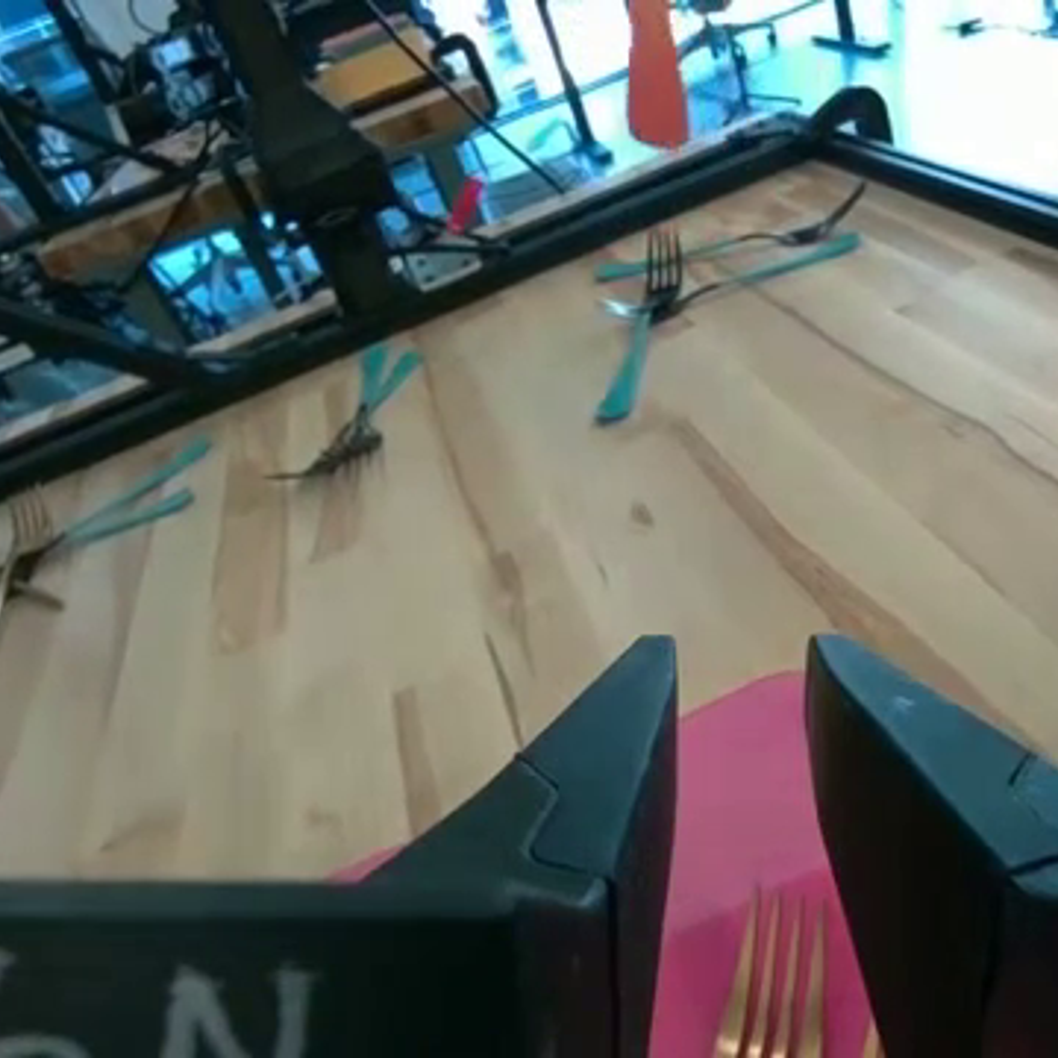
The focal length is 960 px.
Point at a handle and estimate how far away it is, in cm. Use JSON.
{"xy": [621, 398], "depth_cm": 53.6}
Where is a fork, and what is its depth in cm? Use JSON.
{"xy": [771, 1015], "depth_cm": 24.2}
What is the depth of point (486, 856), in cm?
6.0
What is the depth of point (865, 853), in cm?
8.6
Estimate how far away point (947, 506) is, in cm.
38.3
